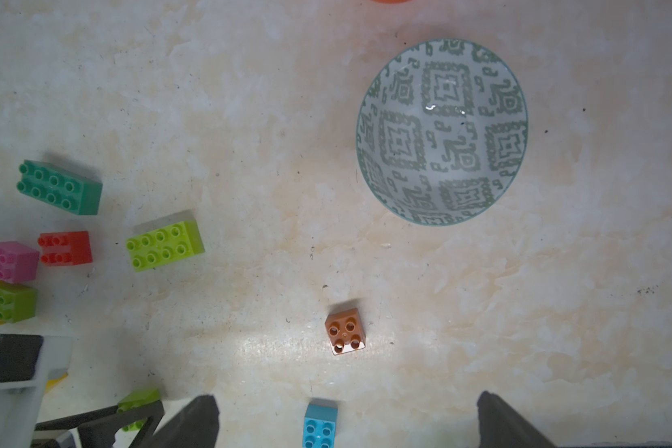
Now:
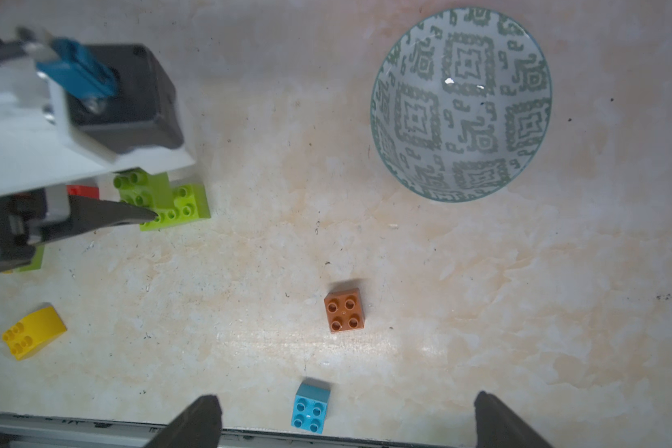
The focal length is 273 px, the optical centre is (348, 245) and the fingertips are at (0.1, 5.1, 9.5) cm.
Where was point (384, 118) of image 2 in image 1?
[369, 148]
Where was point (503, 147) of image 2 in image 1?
[485, 165]
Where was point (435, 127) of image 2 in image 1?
[418, 148]
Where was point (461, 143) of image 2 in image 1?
[445, 162]
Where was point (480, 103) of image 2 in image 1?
[460, 123]
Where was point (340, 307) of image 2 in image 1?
[341, 329]
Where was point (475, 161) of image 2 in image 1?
[460, 180]
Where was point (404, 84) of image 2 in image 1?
[386, 111]
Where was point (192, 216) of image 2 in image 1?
[186, 253]
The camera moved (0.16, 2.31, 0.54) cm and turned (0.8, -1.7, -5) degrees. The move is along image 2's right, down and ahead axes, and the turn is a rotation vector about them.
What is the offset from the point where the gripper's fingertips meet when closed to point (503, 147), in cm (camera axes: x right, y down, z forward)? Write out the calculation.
In image 1: (485, 165)
Lens distortion: small
Without the rotation = (485, 165) rotated by (-0.8, 1.7, 5) degrees = (501, 181)
Parallax in y = 181 − 147 = 34 px
Pixels from centre = 181 − 245 = -64 px
Depth = (focal length × move down − pixels from centre × move ahead) / parallax = (273 × 2.31 − (-64) × 0.54) / 34 = (630.63 − (-34.56)) / 34 = 665.19 / 34 = 19.6 cm
Right of the camera ≈ 11.1 cm
Down from the camera ≈ -6.6 cm
From the fingertips = (right, down, depth) − fingertips = (11.1, -6.6, 19.6) − (0.1, 5.1, 9.5) = (11.0, -11.7, 10.1) cm
Between the fingers? no
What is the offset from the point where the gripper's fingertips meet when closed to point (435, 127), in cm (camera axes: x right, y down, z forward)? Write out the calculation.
In image 1: (418, 148)
Lens distortion: small
Without the rotation = (418, 148) rotated by (-0.8, 1.7, 5) degrees = (434, 158)
Parallax in y = 158 − 127 = 31 px
Pixels from centre = 158 − 245 = -87 px
Depth = (focal length × move down − pixels from centre × move ahead) / parallax = (273 × 2.31 − (-87) × 0.54) / 31 = (630.63 − (-46.98)) / 31 = 677.61 / 31 = 21.9 cm
Right of the camera ≈ 7.0 cm
Down from the camera ≈ -8.8 cm
From the fingertips = (right, down, depth) − fingertips = (7.0, -8.8, 21.9) − (0.1, 5.1, 9.5) = (6.9, -13.9, 12.4) cm
Between the fingers? no
